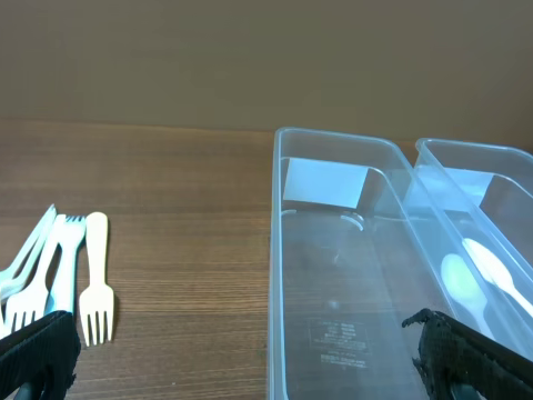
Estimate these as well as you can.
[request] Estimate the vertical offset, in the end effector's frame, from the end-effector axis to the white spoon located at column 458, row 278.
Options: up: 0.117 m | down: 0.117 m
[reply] down: 0.117 m
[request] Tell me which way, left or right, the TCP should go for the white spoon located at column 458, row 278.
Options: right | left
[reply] right
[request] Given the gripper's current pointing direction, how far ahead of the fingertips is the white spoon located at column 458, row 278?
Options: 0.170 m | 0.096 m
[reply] 0.170 m
